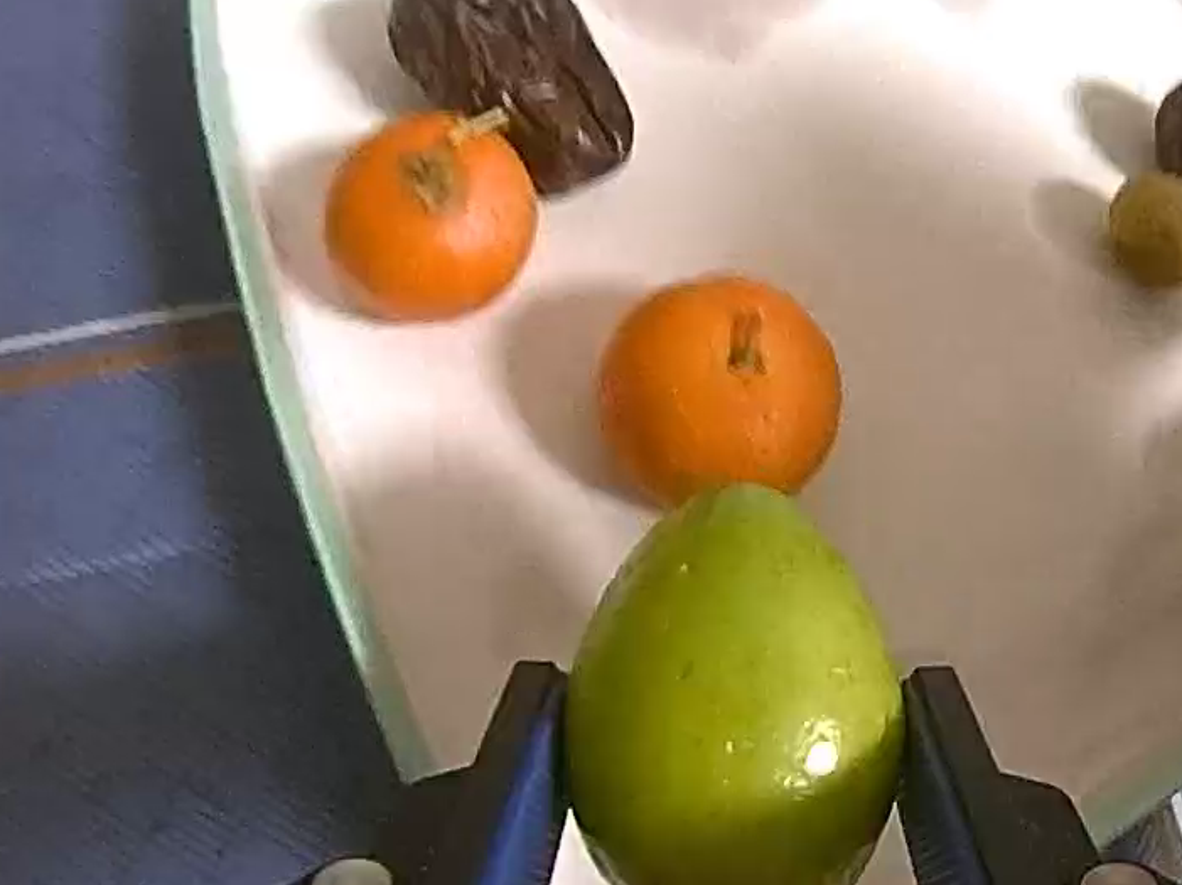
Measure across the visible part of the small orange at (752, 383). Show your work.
Real size ~ 3.8 cm
Edges: (598, 401), (838, 374)
Apparent size = sqrt((838 - 598)**2 + (401 - 374)**2) = 242 px
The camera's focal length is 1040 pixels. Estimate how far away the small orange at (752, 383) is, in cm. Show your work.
Depth = focal length * real size / apparent size = 1040 * 3.8 / 242 = 16.3 cm
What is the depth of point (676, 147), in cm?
20.9
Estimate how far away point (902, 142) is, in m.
0.23
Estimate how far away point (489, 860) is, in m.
0.08
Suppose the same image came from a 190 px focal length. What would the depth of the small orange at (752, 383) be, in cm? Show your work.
Depth = focal length * real size / apparent size = 190 * 3.8 / 242 = 3.0 cm
